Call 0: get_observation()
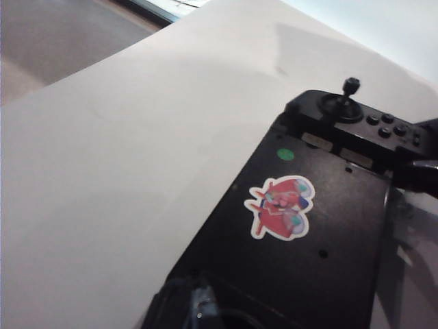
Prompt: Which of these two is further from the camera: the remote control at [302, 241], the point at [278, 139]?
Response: point at [278, 139]

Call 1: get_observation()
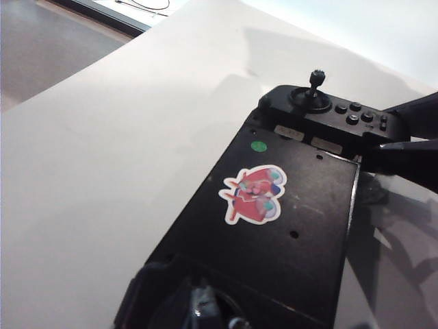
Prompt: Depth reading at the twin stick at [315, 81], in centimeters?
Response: 21.0

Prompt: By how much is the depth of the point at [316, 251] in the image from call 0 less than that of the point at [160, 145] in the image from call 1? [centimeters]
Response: 6.7

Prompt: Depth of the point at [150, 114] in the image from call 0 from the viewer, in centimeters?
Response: 21.6

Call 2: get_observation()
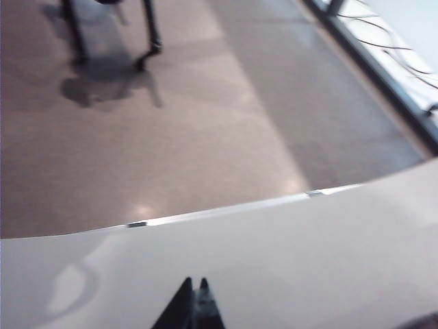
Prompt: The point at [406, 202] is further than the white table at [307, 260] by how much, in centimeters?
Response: 6.3

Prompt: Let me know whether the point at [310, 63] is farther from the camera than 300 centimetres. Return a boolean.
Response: False

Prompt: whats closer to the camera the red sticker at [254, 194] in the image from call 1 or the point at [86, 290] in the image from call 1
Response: point at [86, 290] in the image from call 1

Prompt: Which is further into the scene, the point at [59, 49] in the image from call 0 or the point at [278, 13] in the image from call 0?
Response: point at [59, 49] in the image from call 0

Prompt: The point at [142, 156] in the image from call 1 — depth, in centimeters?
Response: 20.1

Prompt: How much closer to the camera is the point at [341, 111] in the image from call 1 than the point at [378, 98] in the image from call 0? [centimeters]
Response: 10.2

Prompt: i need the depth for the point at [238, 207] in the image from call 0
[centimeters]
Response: 15.3

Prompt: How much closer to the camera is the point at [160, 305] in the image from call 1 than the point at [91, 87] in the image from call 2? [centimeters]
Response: 116.9

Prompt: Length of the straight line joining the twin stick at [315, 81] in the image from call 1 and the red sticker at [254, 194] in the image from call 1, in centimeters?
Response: 9.7

